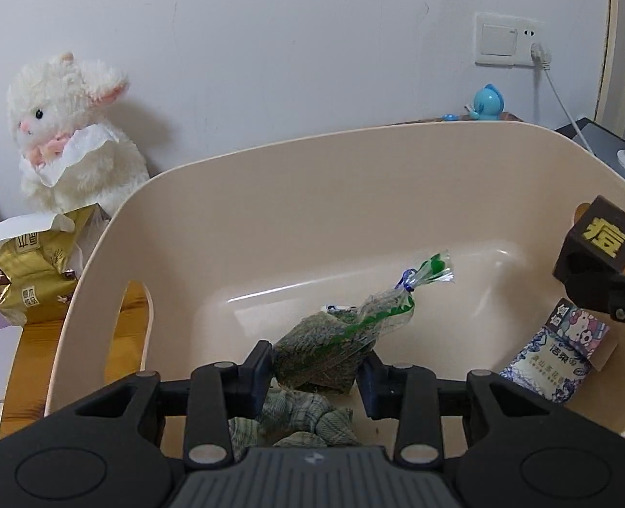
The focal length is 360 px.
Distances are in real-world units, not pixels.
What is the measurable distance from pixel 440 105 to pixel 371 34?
0.553ft

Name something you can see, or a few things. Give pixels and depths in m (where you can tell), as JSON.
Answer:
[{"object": "checked cloth", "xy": [309, 424]}, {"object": "beige tub", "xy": [362, 136], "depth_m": 0.223}, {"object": "gold tissue pack", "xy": [31, 271], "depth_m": 0.271}, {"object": "white plush lamb", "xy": [72, 131], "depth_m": 0.304}, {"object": "small cartoon box", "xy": [587, 334], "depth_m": 0.176}, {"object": "blue-white packet", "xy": [548, 366], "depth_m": 0.180}]

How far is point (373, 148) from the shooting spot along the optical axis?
0.228 metres

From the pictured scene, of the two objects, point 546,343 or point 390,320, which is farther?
point 546,343

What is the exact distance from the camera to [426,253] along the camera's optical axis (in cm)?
28.4

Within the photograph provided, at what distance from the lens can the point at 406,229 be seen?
27.1 centimetres

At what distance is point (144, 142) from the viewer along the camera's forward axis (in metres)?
0.441

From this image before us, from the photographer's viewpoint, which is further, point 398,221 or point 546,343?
point 398,221

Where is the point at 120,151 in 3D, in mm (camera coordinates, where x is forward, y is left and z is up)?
(347, 211, 114)

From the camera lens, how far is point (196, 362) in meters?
0.234

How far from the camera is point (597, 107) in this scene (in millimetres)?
595

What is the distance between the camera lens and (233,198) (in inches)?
9.17

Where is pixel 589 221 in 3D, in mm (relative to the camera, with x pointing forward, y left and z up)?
(134, -131, 17)

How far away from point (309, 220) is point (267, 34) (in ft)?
0.985

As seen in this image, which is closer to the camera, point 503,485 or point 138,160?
point 503,485

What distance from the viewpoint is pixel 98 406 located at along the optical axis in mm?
75

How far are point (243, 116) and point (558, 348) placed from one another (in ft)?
1.469

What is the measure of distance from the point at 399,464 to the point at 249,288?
0.230 m
